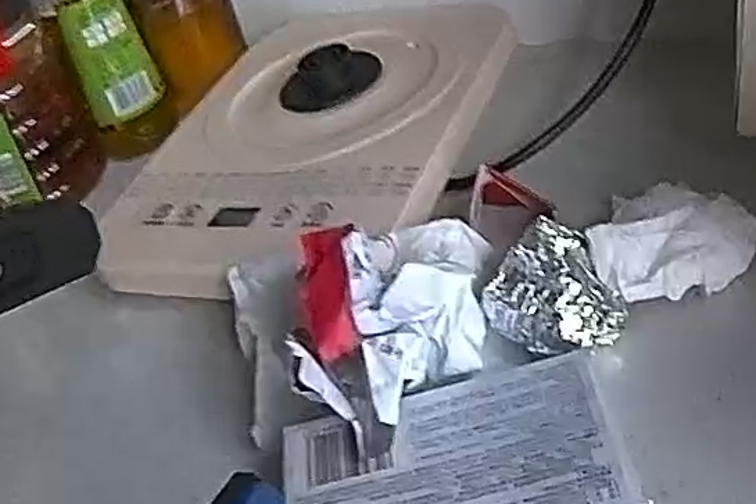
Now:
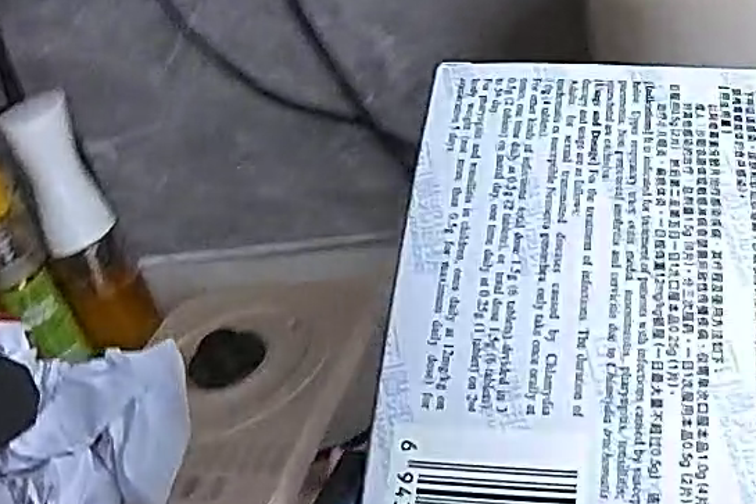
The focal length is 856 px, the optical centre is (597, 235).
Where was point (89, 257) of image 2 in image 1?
out of view
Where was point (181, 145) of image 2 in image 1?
out of view
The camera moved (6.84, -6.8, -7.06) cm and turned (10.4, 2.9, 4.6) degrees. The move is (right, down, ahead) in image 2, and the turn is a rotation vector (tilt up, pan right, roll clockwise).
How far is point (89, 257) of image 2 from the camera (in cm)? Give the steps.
Match in image 1: out of view, so can't triangulate
Depth: about 50.5 cm
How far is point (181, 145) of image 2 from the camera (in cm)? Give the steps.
Match in image 1: out of view, so can't triangulate
Depth: about 53.1 cm
